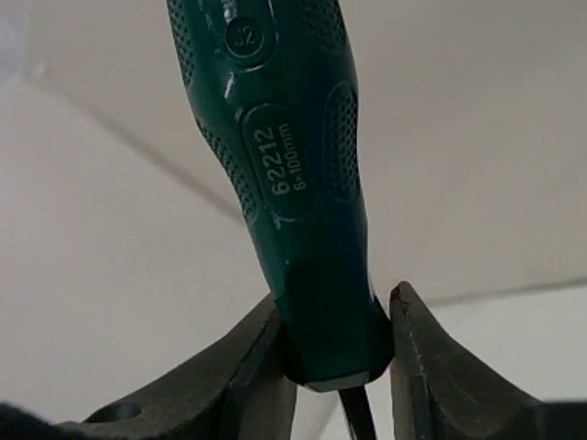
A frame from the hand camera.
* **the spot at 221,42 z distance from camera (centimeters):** 9.8
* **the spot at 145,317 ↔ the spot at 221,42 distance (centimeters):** 72.4
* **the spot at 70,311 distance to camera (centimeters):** 76.0
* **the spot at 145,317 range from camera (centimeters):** 78.5
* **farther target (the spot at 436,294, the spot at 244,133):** spot at 436,294
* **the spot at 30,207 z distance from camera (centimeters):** 77.2
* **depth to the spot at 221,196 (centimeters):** 82.2
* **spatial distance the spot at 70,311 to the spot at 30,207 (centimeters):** 13.4
